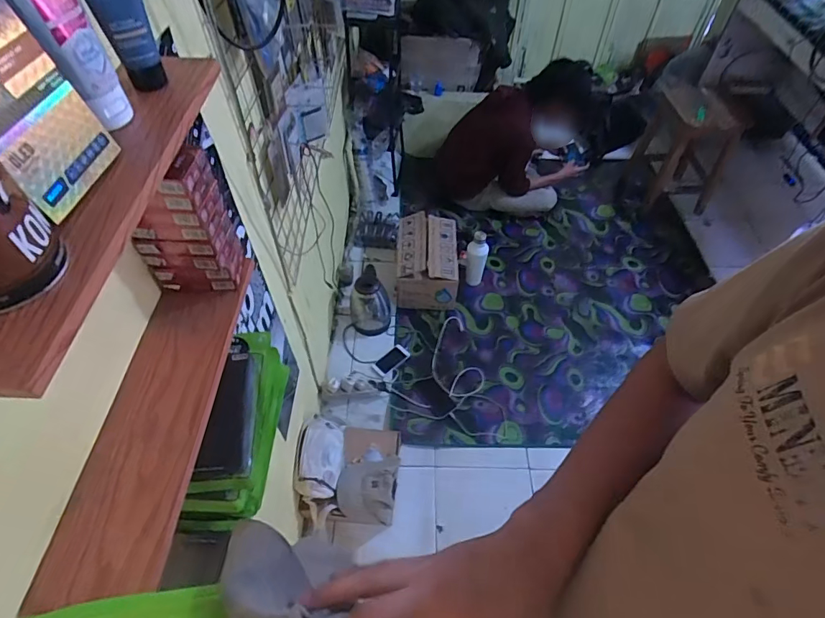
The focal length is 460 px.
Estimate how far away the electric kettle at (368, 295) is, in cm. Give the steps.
Edges: (370, 264), (370, 336)
Physical size across the line of sight ≈ 27.4 cm
Size in the image = 336 − 264 = 72 px
Depth = focal length × physical size ÷ size in the image = 460 × 27.4 ÷ 72 = 175.1 cm
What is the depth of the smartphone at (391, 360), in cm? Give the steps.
Edges: (376, 373), (405, 348)
Physical size across the line of sight ≈ 13.9 cm
Size in the image = √((405 − 376)² + (373 − 348)²) = 38 px
Depth = focal length × physical size ÷ size in the image = 460 × 13.9 ÷ 38 = 168.3 cm
